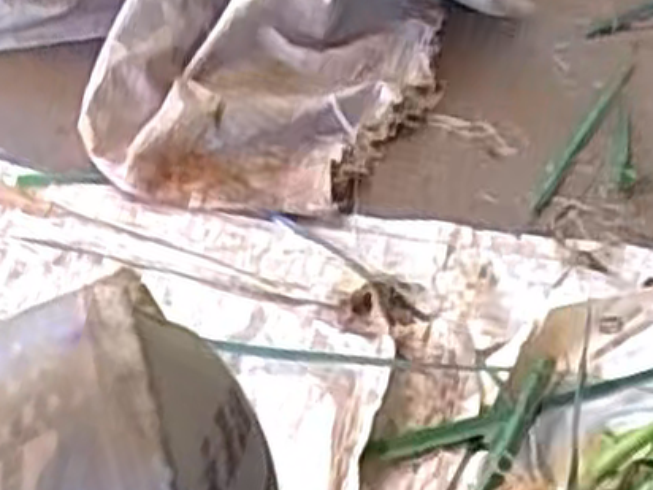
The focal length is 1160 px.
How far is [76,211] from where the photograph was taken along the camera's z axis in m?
0.958

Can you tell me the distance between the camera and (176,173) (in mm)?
966

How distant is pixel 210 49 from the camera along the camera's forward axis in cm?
101.9

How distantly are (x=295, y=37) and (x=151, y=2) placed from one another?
13.3 centimetres

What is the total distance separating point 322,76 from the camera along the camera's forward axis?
3.416 ft

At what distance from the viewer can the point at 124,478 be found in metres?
0.305

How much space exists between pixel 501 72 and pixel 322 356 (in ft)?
1.259

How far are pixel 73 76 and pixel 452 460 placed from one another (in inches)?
19.87

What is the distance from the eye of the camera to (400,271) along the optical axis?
0.928 m

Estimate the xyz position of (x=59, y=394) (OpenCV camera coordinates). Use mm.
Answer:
(-71, 40, 308)

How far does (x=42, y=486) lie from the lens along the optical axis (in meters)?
0.302

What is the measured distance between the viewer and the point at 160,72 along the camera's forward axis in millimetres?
1030

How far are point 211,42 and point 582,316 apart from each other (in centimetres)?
39.3

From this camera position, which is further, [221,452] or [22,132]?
[22,132]

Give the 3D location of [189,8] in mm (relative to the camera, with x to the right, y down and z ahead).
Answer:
(-123, -213, 1033)

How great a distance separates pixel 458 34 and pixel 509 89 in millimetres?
76

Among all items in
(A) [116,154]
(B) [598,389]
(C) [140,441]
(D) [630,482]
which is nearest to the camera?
(C) [140,441]

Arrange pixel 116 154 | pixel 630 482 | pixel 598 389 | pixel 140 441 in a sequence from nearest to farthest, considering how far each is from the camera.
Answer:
pixel 140 441 < pixel 630 482 < pixel 598 389 < pixel 116 154

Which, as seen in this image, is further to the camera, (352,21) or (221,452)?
(352,21)

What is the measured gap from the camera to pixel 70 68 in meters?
1.063

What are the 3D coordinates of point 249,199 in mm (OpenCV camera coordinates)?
(-64, -38, 963)

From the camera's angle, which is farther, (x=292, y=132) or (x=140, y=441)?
(x=292, y=132)

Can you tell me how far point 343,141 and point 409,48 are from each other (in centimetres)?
11.8
